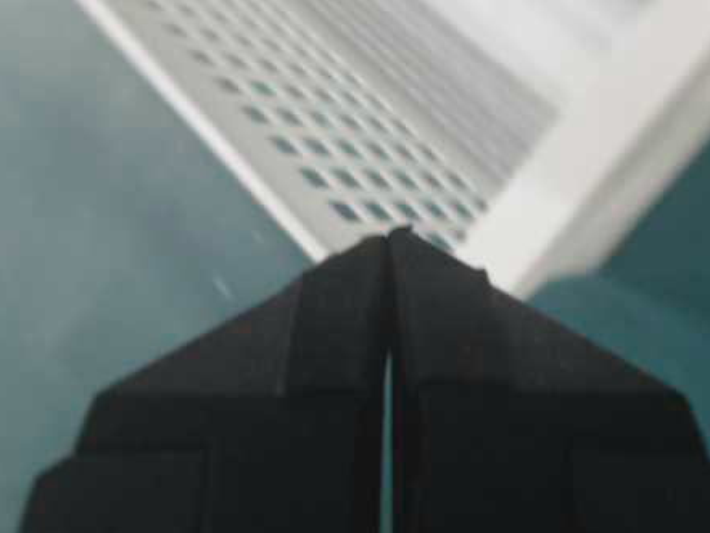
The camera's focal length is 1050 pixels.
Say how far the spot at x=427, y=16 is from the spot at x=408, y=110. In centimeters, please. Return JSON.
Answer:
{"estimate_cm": 4}
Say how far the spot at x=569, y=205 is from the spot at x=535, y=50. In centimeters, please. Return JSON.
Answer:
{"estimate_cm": 14}
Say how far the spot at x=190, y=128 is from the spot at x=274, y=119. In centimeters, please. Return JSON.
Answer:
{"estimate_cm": 15}
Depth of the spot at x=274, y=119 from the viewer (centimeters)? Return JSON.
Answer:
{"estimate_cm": 32}
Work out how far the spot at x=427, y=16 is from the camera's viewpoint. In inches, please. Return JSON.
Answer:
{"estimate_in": 15}
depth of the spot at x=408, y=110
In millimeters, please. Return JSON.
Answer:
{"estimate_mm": 390}
